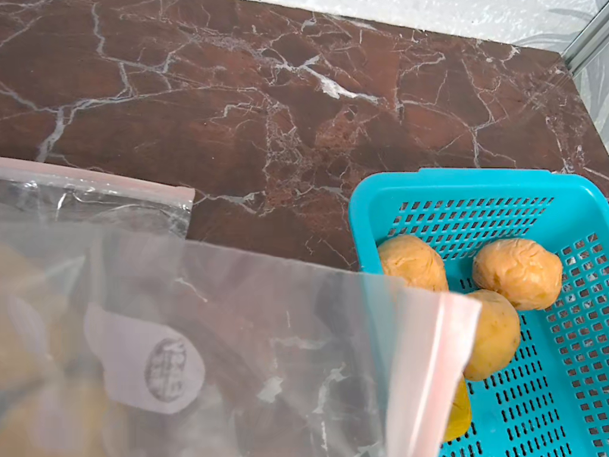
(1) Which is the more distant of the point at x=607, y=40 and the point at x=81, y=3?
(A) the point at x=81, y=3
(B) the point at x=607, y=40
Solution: (B) the point at x=607, y=40
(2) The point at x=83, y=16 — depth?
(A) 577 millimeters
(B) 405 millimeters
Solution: (B) 405 millimeters
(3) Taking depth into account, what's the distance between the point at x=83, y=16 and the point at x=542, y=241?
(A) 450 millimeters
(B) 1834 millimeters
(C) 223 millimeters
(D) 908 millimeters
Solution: (A) 450 millimeters
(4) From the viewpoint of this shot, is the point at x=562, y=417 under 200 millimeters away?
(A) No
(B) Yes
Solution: (A) No
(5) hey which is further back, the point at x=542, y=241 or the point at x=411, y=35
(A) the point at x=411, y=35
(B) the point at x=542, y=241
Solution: (A) the point at x=411, y=35
